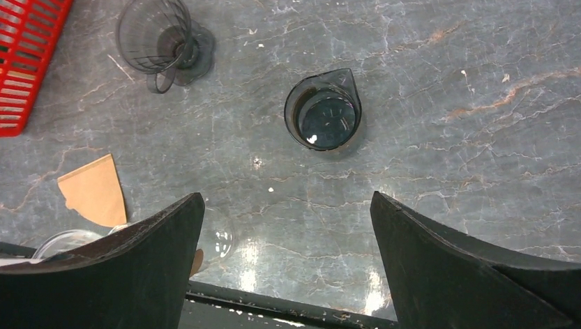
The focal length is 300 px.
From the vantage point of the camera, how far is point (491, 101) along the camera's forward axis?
0.364 m

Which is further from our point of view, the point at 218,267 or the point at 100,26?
the point at 100,26

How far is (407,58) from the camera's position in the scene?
0.384 m

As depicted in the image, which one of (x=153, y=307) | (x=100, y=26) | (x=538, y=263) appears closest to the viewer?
(x=538, y=263)

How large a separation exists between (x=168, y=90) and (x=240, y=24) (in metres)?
0.147

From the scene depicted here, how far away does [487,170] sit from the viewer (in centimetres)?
36.5

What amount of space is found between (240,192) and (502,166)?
1.109 ft

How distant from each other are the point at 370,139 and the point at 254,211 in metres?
0.188

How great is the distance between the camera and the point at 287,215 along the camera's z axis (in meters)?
0.417

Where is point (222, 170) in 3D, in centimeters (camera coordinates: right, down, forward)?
(-9.8, 0.9, 43.6)

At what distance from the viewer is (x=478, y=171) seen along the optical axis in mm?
367

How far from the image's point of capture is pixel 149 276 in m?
0.092

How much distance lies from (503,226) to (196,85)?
0.450m

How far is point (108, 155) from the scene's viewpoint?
18.78 inches

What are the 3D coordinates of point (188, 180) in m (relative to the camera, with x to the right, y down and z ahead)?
(-0.152, 0.023, 0.448)

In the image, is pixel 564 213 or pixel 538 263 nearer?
pixel 538 263

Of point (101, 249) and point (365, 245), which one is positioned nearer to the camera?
point (101, 249)

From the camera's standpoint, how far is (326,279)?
405mm

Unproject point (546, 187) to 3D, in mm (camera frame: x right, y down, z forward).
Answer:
(302, 28, 352)

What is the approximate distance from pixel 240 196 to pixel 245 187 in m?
0.014

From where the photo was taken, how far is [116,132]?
474 millimetres

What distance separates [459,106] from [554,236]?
18.7 cm

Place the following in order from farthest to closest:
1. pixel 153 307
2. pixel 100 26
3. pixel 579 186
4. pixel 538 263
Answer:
pixel 100 26 → pixel 579 186 → pixel 153 307 → pixel 538 263
